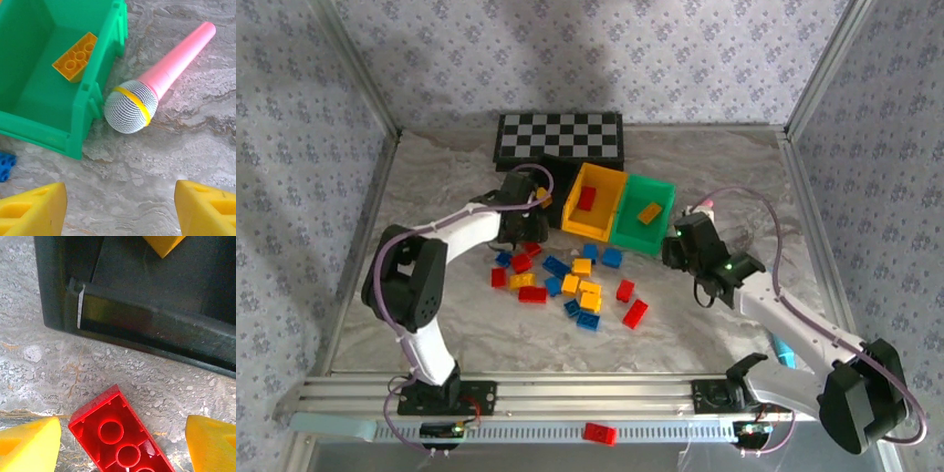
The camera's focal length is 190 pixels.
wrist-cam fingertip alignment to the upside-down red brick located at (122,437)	0.000 m right, then 0.014 m down
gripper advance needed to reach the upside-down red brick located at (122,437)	0.005 m
